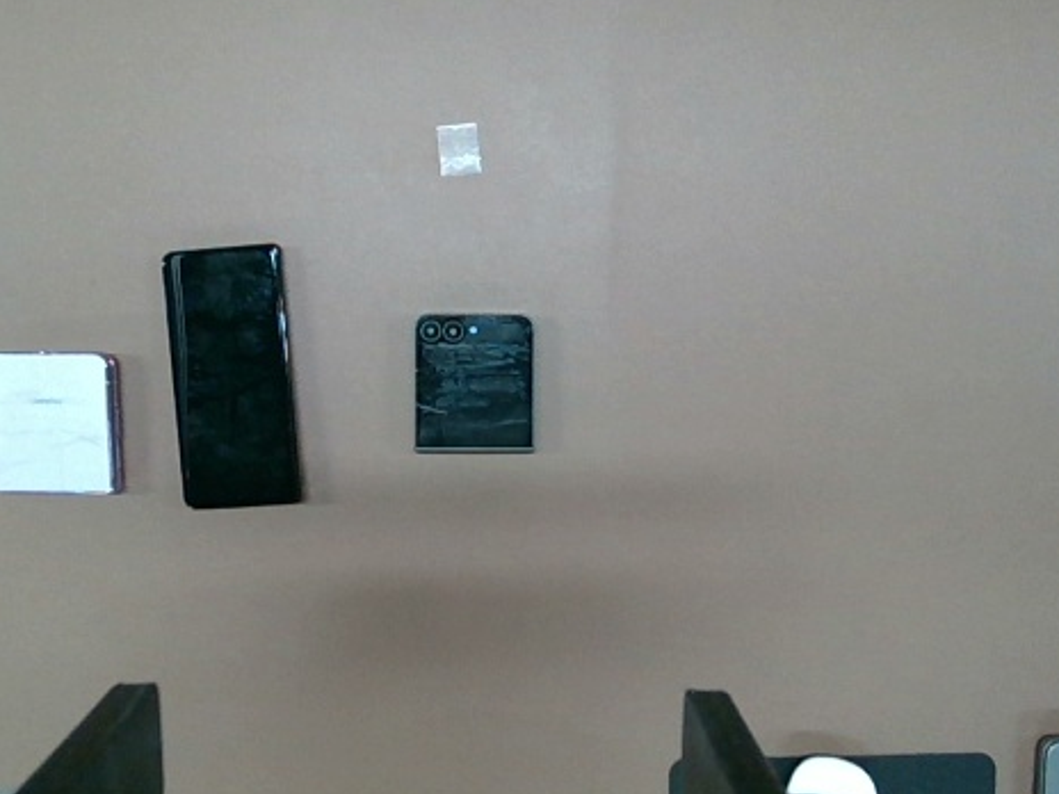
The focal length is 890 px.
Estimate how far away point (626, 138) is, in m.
0.526
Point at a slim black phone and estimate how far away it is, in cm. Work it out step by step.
Location: (227, 290)
Edge pixels: (221, 250), (244, 504)
Size in pixels = sqrt((244 - 221)^2 + (504 - 250)^2) = 255 px
Actual size ≈ 15.4 cm
Depth = focal length * actual size / size in pixels = 890 * 15.4 / 255 = 53.7 cm
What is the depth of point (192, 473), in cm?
53.7
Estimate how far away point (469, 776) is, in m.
0.559
